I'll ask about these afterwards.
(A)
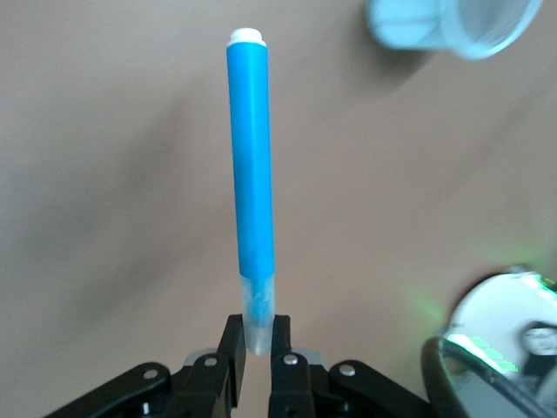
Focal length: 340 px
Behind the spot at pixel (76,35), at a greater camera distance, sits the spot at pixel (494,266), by 11.9 inches.
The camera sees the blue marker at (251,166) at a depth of 4.9 inches.
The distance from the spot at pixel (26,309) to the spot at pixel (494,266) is 25.0 inches.
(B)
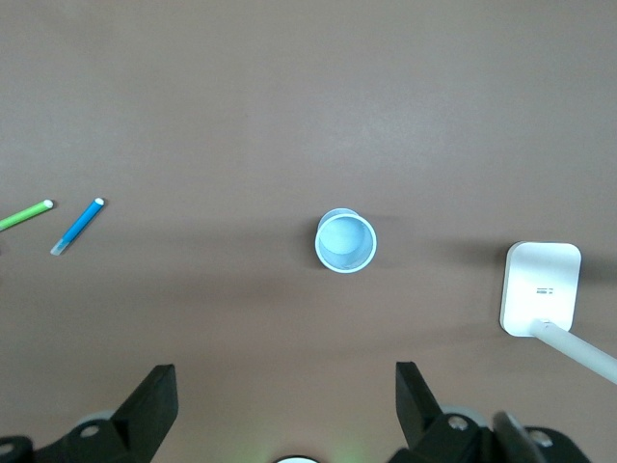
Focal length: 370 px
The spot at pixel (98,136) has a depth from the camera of 24.7 inches.
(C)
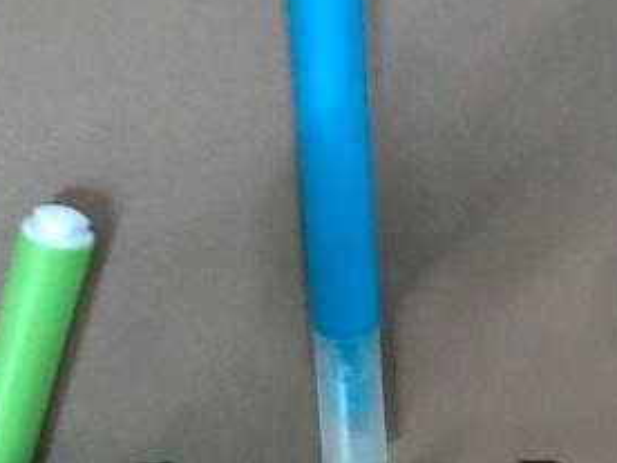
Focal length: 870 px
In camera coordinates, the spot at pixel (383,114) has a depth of 7.5 inches.
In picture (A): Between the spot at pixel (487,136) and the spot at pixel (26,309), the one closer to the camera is the spot at pixel (26,309).
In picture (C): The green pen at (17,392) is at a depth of 7.7 inches.
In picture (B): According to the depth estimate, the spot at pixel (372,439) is 27.7 inches from the camera.
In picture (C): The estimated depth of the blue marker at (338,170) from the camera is 7.2 inches.
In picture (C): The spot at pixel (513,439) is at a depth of 8.2 inches.
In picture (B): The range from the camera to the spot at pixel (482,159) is 24.4 inches.
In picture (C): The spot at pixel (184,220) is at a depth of 7.8 inches.
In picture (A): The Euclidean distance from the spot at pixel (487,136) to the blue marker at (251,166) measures 16.1 inches.
